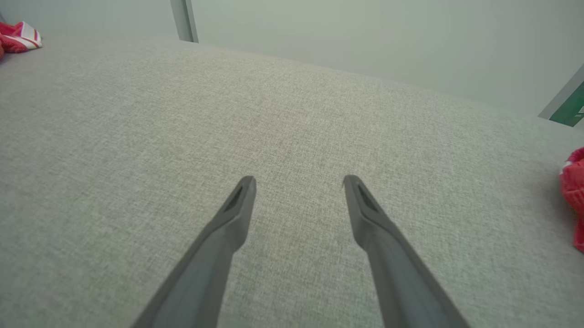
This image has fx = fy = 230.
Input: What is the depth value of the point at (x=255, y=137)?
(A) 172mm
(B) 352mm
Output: (A)
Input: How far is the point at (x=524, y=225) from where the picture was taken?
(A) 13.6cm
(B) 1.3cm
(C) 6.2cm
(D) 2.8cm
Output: (A)
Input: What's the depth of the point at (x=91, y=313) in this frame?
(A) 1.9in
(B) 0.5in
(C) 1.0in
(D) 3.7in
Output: (D)
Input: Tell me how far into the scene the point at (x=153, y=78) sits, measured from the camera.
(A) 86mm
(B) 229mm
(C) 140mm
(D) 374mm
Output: (B)
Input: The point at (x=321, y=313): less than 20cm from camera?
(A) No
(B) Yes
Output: (B)
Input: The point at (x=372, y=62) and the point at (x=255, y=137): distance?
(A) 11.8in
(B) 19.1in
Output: (B)
